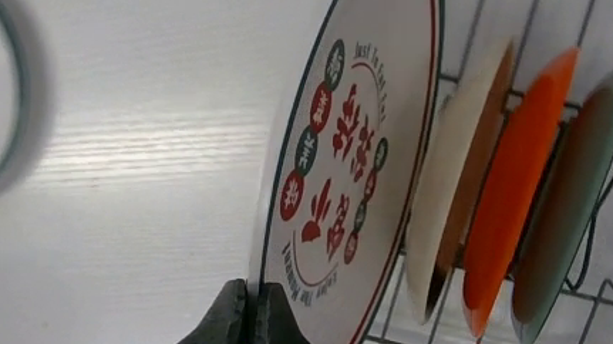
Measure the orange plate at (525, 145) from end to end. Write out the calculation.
Actual size ≈ 12.3 cm
Endpoints: (465, 312), (556, 57)
Apparent size = sqrt((556 - 465)^2 + (312 - 57)^2) = 271 px
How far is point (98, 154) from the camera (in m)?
0.378
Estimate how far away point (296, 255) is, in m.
0.180
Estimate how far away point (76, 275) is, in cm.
39.8
